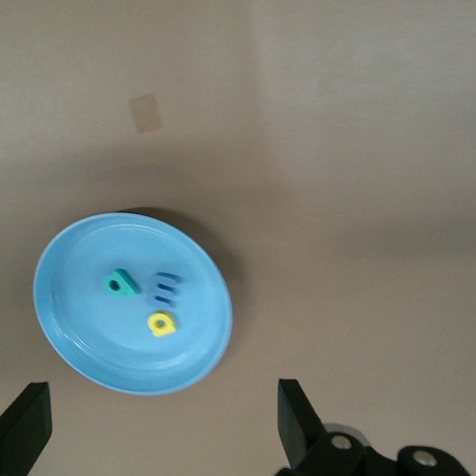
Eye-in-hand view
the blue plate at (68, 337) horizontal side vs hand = left
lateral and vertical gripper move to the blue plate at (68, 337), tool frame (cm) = left: 12.0, down: 6.0
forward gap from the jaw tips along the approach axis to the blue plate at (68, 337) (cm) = 23.9
